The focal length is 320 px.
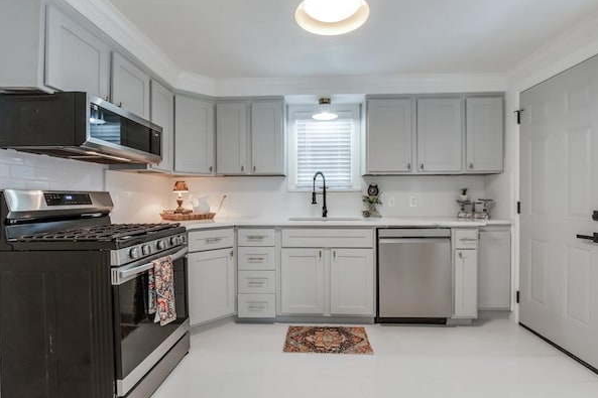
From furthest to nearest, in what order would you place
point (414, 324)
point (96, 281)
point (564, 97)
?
point (414, 324) → point (564, 97) → point (96, 281)

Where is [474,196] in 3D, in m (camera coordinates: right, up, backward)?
(1.91, 0.02, -3.43)

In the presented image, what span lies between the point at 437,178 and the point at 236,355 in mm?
2632

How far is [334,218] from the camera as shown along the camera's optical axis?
136 inches

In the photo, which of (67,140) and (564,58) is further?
(564,58)

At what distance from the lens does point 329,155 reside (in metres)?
3.61

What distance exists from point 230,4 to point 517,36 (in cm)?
209

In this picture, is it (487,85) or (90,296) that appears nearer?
(90,296)

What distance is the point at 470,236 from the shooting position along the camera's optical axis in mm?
2866

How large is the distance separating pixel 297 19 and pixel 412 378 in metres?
2.23

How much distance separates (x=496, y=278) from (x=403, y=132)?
1640 millimetres

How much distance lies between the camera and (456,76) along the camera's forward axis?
306 centimetres

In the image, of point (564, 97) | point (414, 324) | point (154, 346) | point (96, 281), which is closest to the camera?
point (96, 281)

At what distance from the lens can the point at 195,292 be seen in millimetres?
2781

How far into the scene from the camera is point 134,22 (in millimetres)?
2206

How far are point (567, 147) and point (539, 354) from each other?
1.57 meters

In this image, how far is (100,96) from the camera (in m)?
2.05

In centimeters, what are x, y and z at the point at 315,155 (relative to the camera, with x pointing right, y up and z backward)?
(19, 49, -362)

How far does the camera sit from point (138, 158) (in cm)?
222

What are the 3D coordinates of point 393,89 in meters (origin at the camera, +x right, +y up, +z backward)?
(0.94, 1.09, -3.14)

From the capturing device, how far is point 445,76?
306cm

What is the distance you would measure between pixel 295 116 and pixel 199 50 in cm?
129

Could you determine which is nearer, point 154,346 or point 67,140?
point 67,140
